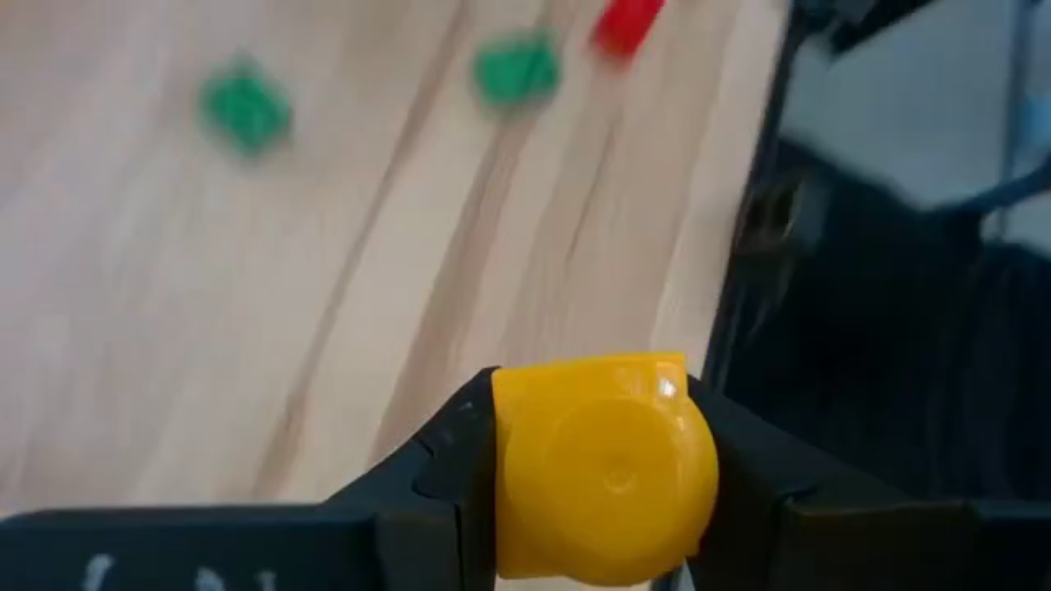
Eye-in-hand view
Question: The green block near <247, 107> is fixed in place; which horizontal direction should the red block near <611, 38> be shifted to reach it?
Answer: left

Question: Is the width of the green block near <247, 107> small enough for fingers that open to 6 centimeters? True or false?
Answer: true

